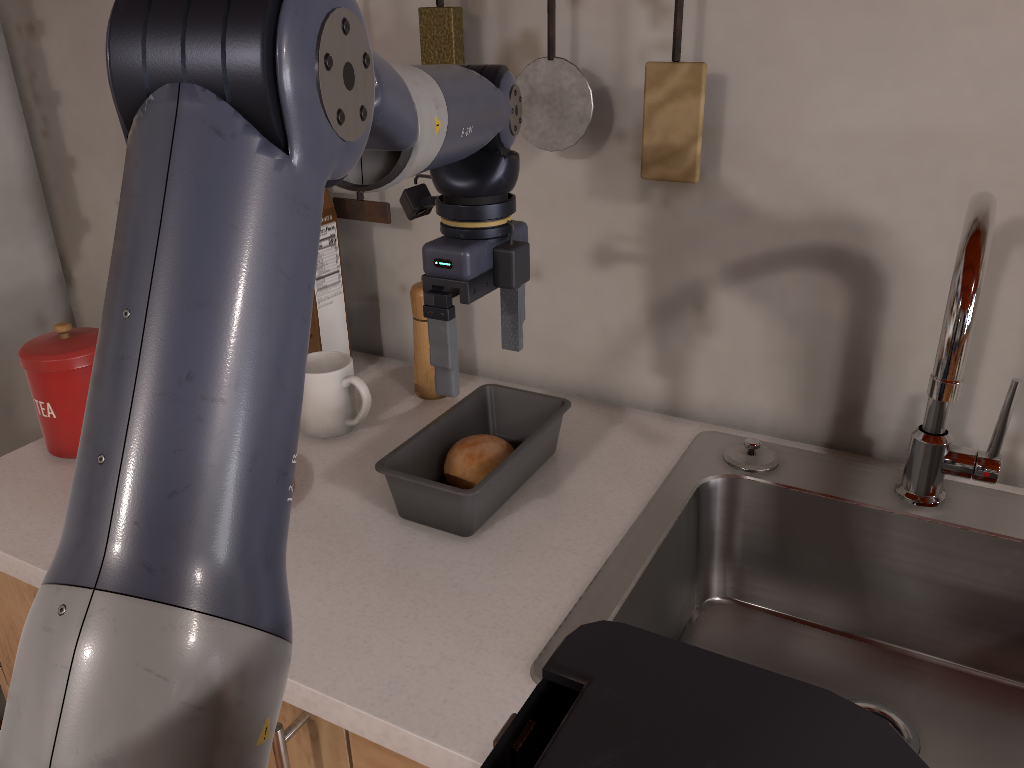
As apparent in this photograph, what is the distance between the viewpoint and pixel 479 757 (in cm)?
63.5

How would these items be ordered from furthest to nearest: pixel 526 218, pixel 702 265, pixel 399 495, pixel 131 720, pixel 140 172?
pixel 526 218
pixel 702 265
pixel 399 495
pixel 140 172
pixel 131 720

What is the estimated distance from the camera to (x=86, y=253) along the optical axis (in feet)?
5.377

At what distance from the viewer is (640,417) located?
45.20 inches

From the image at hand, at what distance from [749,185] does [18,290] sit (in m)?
1.392

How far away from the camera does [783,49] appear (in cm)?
91.3

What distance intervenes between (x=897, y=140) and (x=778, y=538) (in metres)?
0.466

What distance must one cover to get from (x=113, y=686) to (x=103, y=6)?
1396 mm

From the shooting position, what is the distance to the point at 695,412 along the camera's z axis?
1.130 m

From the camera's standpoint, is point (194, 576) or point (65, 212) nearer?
point (194, 576)

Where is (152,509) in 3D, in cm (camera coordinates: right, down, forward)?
(-13.6, 4.8, 31.8)

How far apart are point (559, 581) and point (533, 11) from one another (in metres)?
0.684

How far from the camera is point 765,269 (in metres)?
1.013

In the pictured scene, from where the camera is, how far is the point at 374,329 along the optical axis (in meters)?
1.352

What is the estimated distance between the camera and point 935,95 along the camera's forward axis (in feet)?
2.827

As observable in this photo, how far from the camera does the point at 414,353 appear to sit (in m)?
1.198

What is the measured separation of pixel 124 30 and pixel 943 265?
85.4 cm

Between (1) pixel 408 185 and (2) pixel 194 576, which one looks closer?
(2) pixel 194 576

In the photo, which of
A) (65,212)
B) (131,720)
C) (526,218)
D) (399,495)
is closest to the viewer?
(131,720)

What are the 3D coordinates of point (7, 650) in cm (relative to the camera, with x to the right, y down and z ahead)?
(-65.1, 34.4, 108.3)

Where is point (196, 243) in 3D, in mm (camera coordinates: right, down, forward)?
(-124, -55, 329)

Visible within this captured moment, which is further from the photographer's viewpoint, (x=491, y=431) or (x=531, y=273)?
(x=531, y=273)

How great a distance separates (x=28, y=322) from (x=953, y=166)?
1.619 meters
